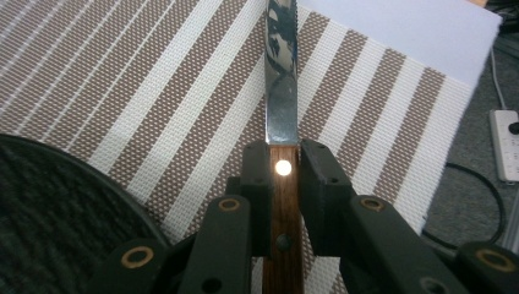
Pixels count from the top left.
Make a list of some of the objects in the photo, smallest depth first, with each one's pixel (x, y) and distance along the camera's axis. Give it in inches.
1. striped placemat: [164, 99]; 5.1 in
2. black cable: [501, 226]; 28.6 in
3. white power strip: [506, 143]; 30.1 in

